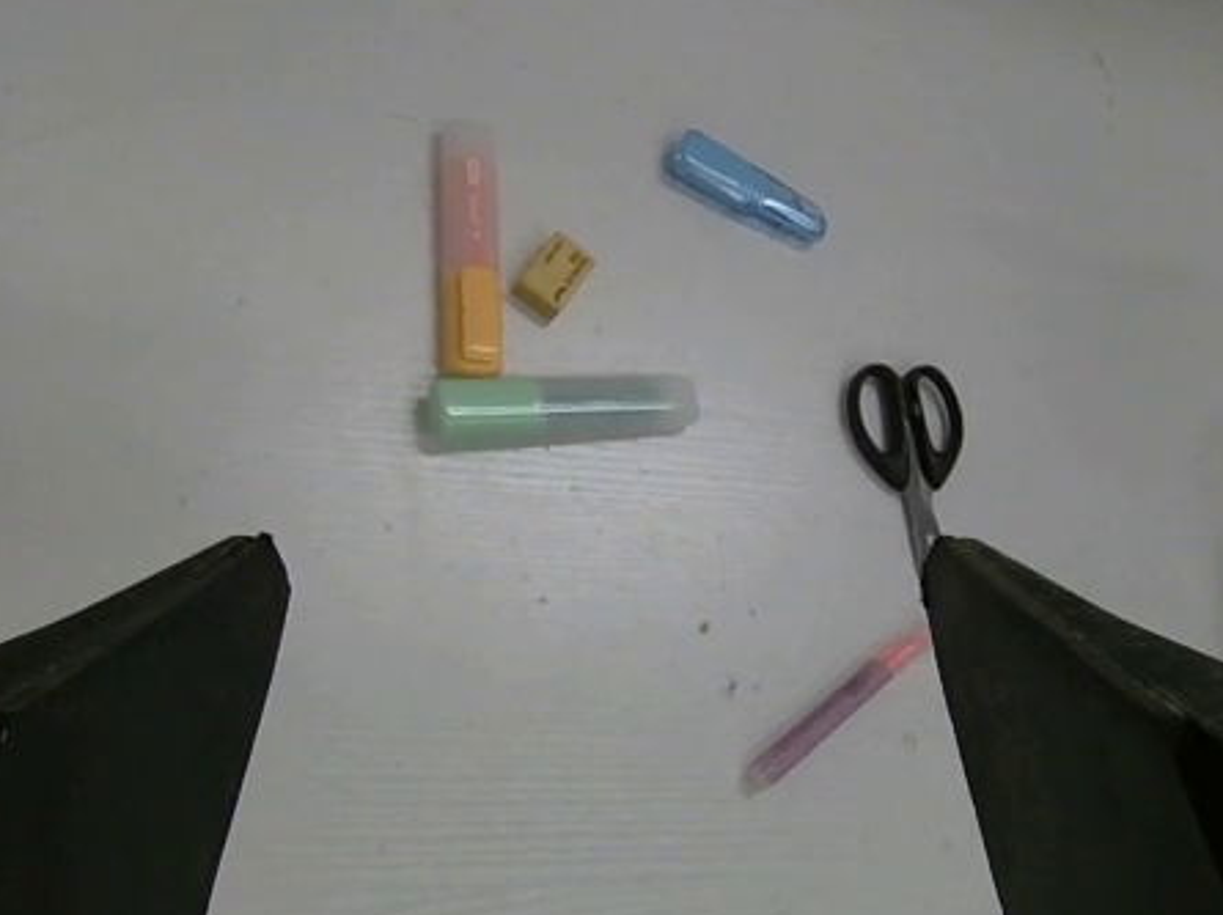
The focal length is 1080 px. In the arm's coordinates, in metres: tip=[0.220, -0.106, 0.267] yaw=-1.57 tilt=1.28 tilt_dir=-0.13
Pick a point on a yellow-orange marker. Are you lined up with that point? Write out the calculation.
Yellow-orange marker: at (468, 276)
Where the gripper would land if lowered straight down: (339, 737)
Error right in the picture: about 0.032 m
Error up in the picture: about 0.180 m
Picture right, in the arm's axes = (cos(yaw), sin(yaw)) = (cos(-1.57), sin(-1.57)) = (0.001, -1.000)
Picture up, in the arm's axes = (-sin(yaw), cos(yaw)) = (1.000, 0.001)
Move = error right * picture right + error up * picture up = 0.032 * (0.001, -1.000) + 0.180 * (1.000, 0.001) = (0.180, -0.032) m
Target = tip + move = (0.220, -0.106) + (0.180, -0.032) = (0.400, -0.138) m
Distance to move = sqrt(0.180^2 + (-0.032)^2) = 0.183 m
Lined up (within 0.02 m)? 0.183 >= 0.02, so no
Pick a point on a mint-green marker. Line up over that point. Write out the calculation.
Mint-green marker: at (518, 410)
Where the gripper would land if lowered straight down: (339, 737)
Error right in the picture: about 0.055 m
Error up in the picture: about 0.125 m
Picture right, in the arm's axes = (cos(yaw), sin(yaw)) = (cos(-1.57), sin(-1.57)) = (0.001, -1.000)
Picture up, in the arm's axes = (-sin(yaw), cos(yaw)) = (1.000, 0.001)
Move = error right * picture right + error up * picture up = 0.055 * (0.001, -1.000) + 0.125 * (1.000, 0.001) = (0.125, -0.055) m
Target = tip + move = (0.220, -0.106) + (0.125, -0.055) = (0.345, -0.161) m
Distance to move = sqrt(0.125^2 + (-0.055)^2) = 0.137 m
Lined up to begin with (within 0.02 m)? 0.137 >= 0.02, so no
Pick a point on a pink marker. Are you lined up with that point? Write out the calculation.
Pink marker: at (847, 699)
Where the gripper would land if lowered straight down: (339, 737)
Error right in the picture: about 0.208 m
Error up in the picture: about 0.022 m
Picture right, in the arm's axes = (cos(yaw), sin(yaw)) = (cos(-1.57), sin(-1.57)) = (0.001, -1.000)
Picture up, in the arm's axes = (-sin(yaw), cos(yaw)) = (1.000, 0.001)
Move = error right * picture right + error up * picture up = 0.208 * (0.001, -1.000) + 0.022 * (1.000, 0.001) = (0.022, -0.208) m
Target = tip + move = (0.220, -0.106) + (0.022, -0.208) = (0.242, -0.314) m
Distance to move = sqrt(0.022^2 + (-0.208)^2) = 0.209 m
Lined up (within 0.02 m)? 0.209 >= 0.02, so no
